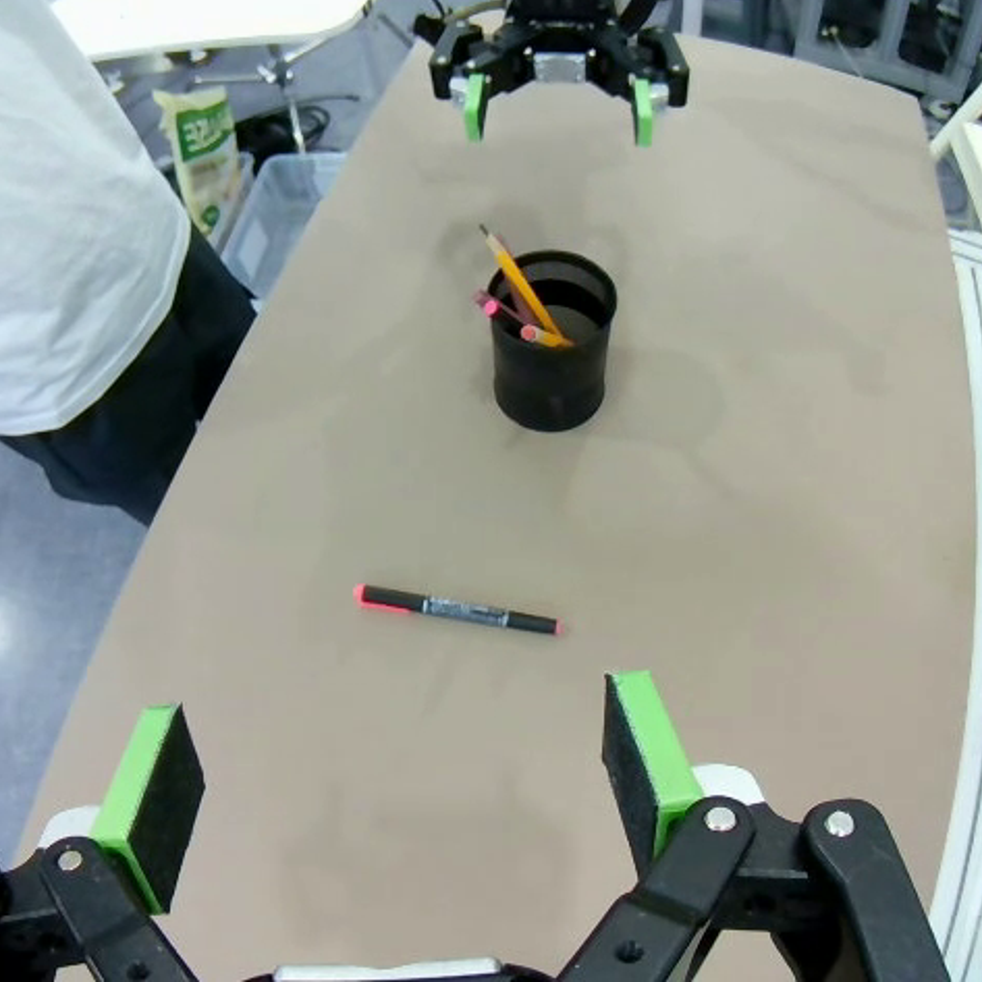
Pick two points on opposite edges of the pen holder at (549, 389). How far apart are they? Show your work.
Real size ≈ 12.7 cm
Edges: (540, 430), (562, 251)
Size in pixels = √((562 − 540)² + (430 − 251)²) = 180 px
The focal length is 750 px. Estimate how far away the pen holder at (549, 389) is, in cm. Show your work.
Depth = focal length × real size ÷ size in pixels = 750 × 12.7 ÷ 180 = 52.9 cm
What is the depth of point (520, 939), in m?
0.389
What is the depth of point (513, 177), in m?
0.651
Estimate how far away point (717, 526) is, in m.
0.478
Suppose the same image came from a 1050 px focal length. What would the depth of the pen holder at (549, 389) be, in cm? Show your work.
Depth = focal length × real size ÷ size in pixels = 1050 × 12.7 ÷ 180 = 74.1 cm
